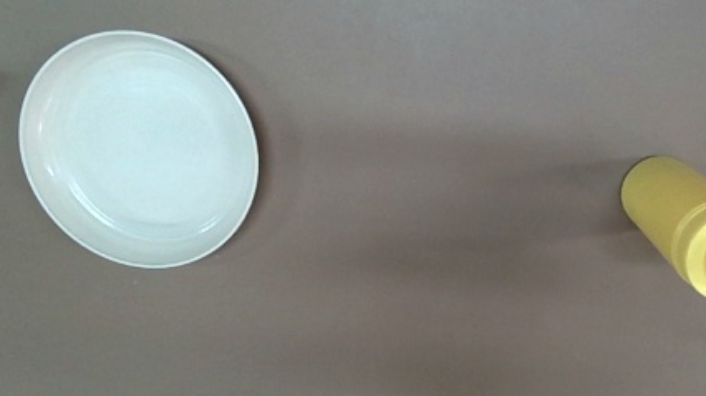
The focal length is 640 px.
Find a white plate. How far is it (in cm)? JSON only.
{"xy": [140, 158], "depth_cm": 54.8}
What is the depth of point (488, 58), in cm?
52.5
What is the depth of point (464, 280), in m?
0.58
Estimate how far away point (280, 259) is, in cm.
57.6
